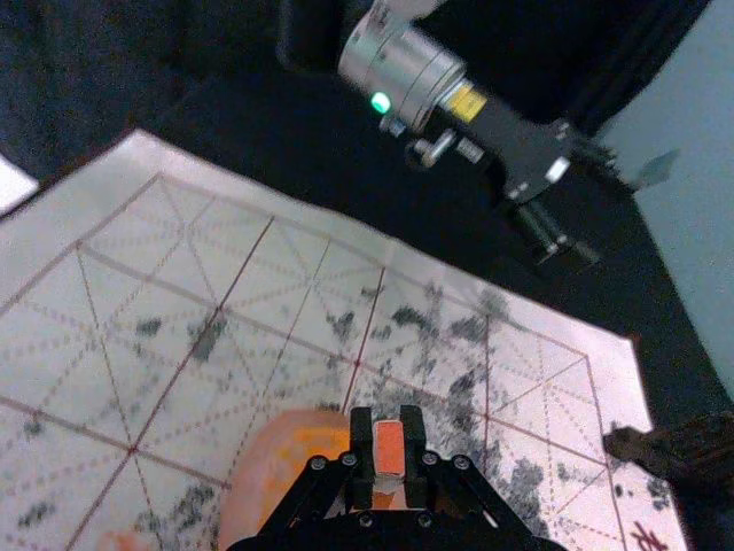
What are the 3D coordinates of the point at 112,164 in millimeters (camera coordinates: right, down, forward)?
(-195, -86, 348)

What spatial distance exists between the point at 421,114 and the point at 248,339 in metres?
0.191

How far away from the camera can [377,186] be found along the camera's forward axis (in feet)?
1.479

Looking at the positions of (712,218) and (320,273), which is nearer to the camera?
(320,273)

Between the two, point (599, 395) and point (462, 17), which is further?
point (462, 17)

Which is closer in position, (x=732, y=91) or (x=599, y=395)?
(x=599, y=395)

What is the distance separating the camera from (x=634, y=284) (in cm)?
50.7

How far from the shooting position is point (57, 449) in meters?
0.215

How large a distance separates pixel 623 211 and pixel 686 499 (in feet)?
1.371

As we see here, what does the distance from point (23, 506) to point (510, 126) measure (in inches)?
13.40

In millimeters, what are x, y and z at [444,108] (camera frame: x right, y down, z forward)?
(55, -114, 306)

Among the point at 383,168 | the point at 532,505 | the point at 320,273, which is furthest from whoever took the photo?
the point at 383,168

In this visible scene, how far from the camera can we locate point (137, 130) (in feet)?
1.266

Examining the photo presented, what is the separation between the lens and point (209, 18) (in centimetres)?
72.1

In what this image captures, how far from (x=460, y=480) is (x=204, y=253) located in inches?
9.74

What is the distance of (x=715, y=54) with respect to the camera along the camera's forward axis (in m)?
0.623

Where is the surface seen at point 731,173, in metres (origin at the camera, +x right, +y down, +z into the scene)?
(0.433, -0.120, 0.529)

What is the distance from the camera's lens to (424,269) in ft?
1.290

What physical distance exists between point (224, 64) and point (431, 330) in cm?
39.2

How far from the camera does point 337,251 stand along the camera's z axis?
0.367 metres

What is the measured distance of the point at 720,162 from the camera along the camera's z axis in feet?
1.804

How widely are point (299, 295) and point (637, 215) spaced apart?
545mm

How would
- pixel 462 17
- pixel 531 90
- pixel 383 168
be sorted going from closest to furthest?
pixel 383 168 < pixel 462 17 < pixel 531 90
